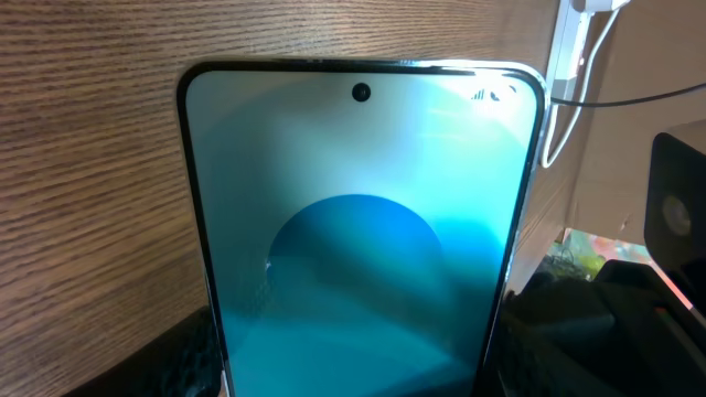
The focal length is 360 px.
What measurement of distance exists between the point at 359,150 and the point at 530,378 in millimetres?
55

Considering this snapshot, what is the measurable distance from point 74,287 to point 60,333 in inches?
0.60

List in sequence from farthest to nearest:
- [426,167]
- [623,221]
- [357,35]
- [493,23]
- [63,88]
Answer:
1. [623,221]
2. [493,23]
3. [357,35]
4. [63,88]
5. [426,167]

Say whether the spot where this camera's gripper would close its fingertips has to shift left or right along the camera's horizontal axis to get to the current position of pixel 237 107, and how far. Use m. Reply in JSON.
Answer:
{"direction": "left", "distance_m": 0.020}

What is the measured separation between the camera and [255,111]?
6.6 centimetres

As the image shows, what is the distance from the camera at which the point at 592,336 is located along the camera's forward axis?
0.372ft

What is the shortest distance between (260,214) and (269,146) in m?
0.015

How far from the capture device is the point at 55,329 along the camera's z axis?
0.358 feet

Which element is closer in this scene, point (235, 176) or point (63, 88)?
point (235, 176)

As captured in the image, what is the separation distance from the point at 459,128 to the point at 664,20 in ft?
2.714

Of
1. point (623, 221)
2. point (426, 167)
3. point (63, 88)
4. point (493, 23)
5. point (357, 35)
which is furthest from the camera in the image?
point (623, 221)

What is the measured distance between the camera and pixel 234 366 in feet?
0.286

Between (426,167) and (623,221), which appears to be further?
(623,221)

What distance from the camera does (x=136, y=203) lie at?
0.117m

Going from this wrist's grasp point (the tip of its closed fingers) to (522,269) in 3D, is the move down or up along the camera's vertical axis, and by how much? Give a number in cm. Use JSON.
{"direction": "down", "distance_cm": 8.8}

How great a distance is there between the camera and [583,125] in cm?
68.2

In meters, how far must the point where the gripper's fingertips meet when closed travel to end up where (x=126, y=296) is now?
0.083

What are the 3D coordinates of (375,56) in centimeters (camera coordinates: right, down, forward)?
(1.1, -7.6, 18.9)

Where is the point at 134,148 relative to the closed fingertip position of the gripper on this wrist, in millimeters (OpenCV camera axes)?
(-69, -50, 18)

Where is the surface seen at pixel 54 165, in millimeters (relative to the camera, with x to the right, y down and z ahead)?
(-84, -9, 99)

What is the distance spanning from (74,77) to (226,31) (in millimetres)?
50

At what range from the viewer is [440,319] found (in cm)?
8.2

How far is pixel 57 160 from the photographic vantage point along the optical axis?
9.9 cm

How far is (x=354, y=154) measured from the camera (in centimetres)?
6.8

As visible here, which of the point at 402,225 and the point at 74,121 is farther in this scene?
the point at 74,121

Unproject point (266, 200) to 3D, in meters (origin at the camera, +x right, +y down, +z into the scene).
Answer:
(-0.018, 0.000, 0.073)

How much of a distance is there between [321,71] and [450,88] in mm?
23
